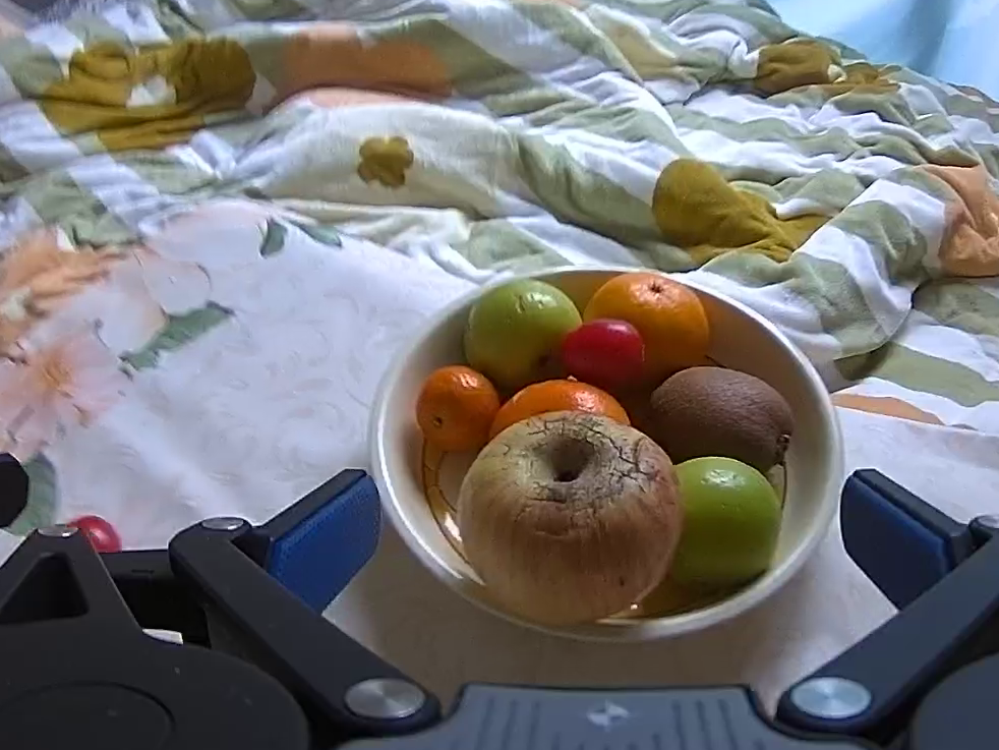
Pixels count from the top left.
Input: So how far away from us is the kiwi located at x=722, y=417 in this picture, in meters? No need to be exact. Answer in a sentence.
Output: Measured from the camera, the kiwi located at x=722, y=417 is 0.30 meters away.
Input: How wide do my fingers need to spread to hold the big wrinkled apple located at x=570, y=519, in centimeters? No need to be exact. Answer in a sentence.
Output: Edge to edge, the big wrinkled apple located at x=570, y=519 spans 7 centimeters.
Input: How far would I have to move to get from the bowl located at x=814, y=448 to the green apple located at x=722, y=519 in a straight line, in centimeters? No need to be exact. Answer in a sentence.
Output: The distance separating the bowl located at x=814, y=448 and the green apple located at x=722, y=519 is roughly 7 centimeters.
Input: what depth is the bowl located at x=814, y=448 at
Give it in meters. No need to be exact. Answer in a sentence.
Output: The bowl located at x=814, y=448 is at a depth of 0.31 meters.
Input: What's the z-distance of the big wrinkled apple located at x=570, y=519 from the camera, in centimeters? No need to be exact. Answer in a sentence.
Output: In this image, the depth of the big wrinkled apple located at x=570, y=519 is roughly 21 centimeters.
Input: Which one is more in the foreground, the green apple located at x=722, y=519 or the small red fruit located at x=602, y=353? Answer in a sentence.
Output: Weighing the green apple located at x=722, y=519 against the small red fruit located at x=602, y=353 for camera distance, the nearer is the green apple.
